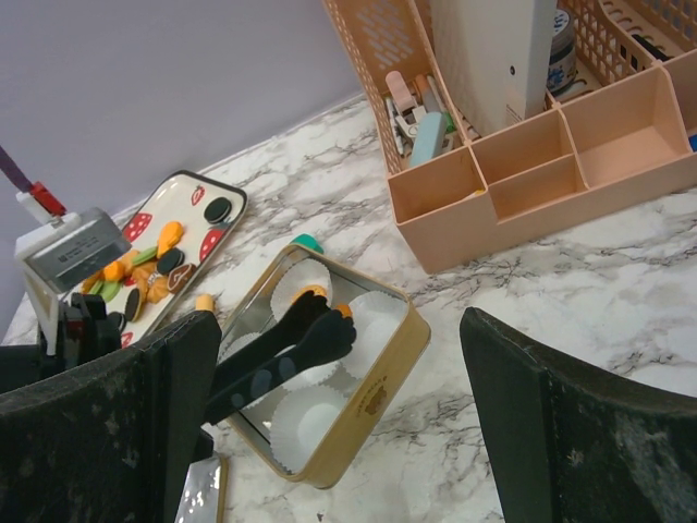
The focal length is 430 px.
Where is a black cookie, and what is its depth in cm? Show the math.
Pixel: (219, 207)
Edges: (207, 220), (228, 200)
Span in the image = sqrt((228 - 207)**2 + (220 - 200)**2) = 29 px
Real span ~ 4.5 cm
Distance from the camera = focal length * real span / span in the image = 430 * 4.5 / 29 = 66.7 cm
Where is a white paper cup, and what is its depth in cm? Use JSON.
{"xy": [308, 272], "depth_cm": 48.8}
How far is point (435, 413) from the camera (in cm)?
36.5
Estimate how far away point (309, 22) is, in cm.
59.2
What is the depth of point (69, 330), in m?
0.22
